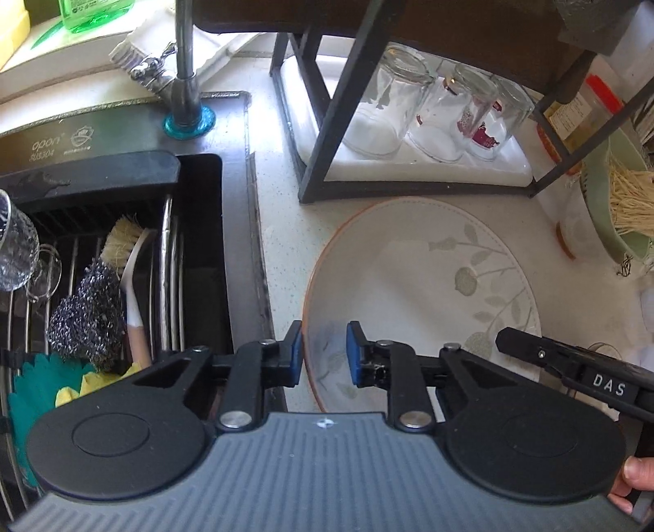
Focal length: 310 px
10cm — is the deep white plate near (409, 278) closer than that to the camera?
No

